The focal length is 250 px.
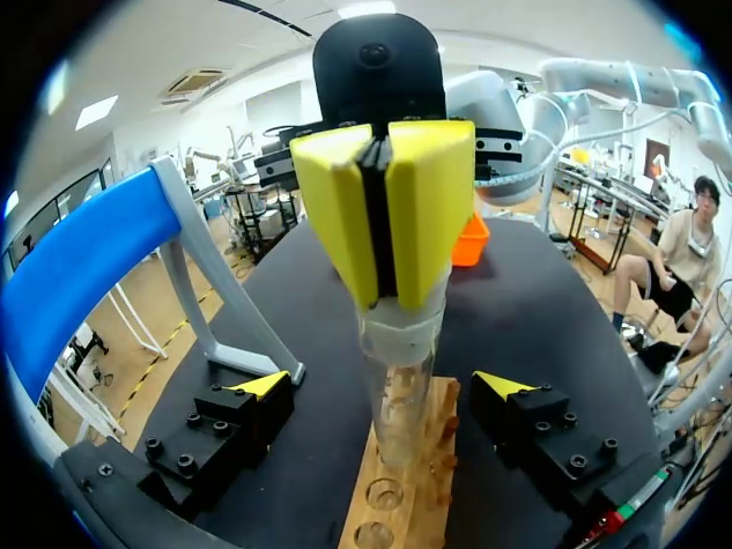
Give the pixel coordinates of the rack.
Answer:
[416, 505]

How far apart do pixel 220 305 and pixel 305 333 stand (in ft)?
5.80

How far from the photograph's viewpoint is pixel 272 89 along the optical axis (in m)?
4.17

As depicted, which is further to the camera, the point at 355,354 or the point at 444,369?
the point at 355,354

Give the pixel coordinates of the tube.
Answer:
(393, 349)

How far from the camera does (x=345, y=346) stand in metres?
0.31

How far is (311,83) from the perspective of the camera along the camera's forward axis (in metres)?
4.06

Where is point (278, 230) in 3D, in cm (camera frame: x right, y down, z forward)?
(-95.6, -48.1, 252.6)

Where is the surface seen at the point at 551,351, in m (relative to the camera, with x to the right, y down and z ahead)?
(0.239, 0.099, 0.241)

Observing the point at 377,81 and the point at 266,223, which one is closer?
the point at 377,81

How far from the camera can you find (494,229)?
54.6 cm

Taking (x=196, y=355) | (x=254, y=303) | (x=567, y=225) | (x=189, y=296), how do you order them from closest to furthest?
(x=189, y=296)
(x=196, y=355)
(x=254, y=303)
(x=567, y=225)

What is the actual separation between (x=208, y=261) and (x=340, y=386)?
0.623 ft

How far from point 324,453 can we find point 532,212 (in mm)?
3547

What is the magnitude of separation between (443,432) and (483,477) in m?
0.06

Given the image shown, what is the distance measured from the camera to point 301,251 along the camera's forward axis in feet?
1.79

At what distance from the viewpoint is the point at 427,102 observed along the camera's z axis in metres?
0.10

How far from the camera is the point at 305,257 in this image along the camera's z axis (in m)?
0.52

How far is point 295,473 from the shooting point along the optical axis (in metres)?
0.17
